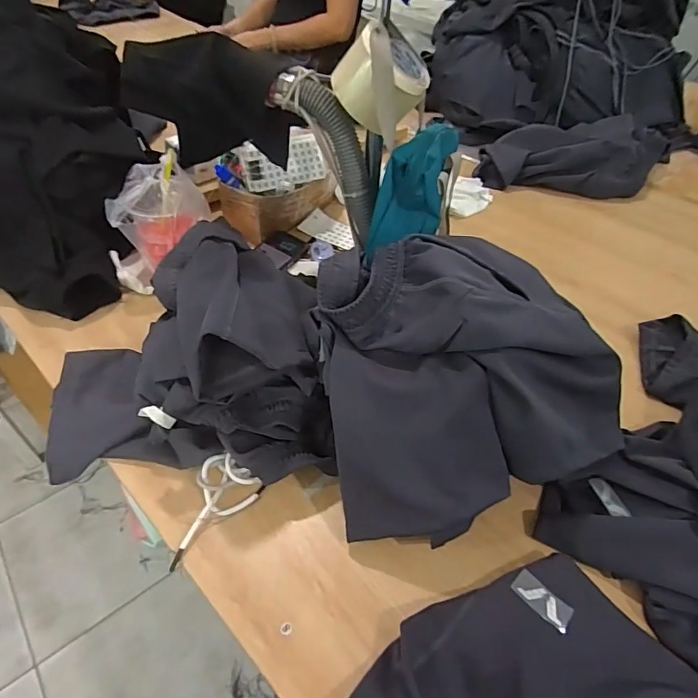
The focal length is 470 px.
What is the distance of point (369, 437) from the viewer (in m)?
0.470

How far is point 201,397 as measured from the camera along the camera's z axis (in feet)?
1.580

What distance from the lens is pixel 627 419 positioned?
642mm

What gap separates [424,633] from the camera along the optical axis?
1.429ft

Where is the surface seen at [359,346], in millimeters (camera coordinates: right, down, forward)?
(11, -3, 478)

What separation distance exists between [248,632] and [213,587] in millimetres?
58

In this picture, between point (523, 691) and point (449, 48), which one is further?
point (449, 48)

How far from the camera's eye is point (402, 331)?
1.545 feet

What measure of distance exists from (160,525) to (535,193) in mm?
973

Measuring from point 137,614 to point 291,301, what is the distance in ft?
3.233

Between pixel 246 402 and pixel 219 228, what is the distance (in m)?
0.247

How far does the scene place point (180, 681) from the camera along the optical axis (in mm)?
1030

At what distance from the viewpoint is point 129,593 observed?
3.783 ft

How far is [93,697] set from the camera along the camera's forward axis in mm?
1016

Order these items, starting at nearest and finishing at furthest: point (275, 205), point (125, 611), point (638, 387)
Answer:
point (638, 387)
point (275, 205)
point (125, 611)

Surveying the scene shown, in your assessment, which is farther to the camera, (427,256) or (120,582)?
(120,582)

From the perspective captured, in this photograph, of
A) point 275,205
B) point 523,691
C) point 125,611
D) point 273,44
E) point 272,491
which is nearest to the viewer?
point 523,691

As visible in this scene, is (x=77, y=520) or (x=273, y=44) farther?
(x=273, y=44)

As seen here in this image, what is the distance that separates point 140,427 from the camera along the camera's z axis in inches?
22.49

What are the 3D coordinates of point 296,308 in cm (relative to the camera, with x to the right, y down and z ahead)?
(-6.2, -4.8, 55.4)

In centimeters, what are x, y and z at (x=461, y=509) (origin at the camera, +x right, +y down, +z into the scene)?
(10.9, 15.6, 46.0)

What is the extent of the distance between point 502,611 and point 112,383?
55.6cm

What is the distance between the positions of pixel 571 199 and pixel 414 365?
0.784m
